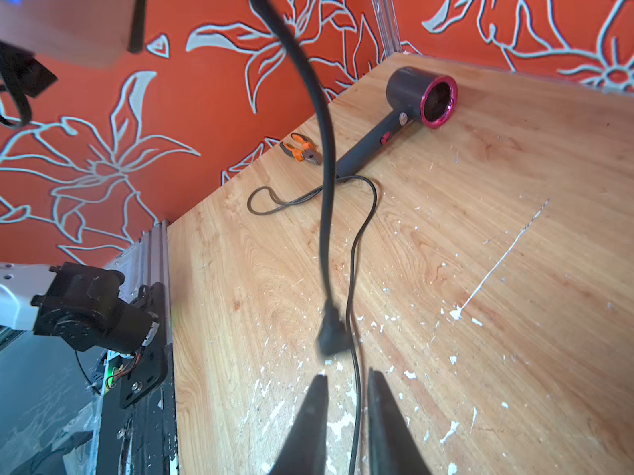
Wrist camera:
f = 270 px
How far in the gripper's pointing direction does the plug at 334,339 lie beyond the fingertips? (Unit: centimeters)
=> The plug at 334,339 is 17.3 centimeters ahead.
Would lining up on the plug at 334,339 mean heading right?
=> No.
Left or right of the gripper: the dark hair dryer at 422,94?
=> It's right for the dark hair dryer at 422,94.
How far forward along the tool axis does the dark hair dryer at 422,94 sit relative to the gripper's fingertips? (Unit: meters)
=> 0.414 meters ahead.
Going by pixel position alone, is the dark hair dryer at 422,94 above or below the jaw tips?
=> The dark hair dryer at 422,94 appears above the jaw tips in the camera image.
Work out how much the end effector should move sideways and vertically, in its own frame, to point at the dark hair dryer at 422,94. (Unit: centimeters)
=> Shift 11.3 centimeters right and 8.3 centimeters up.
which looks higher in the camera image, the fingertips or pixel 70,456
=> The fingertips are higher in the camera image.
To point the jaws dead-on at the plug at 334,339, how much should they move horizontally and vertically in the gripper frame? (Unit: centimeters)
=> Move the gripper 1.9 centimeters left and 16.0 centimeters down.
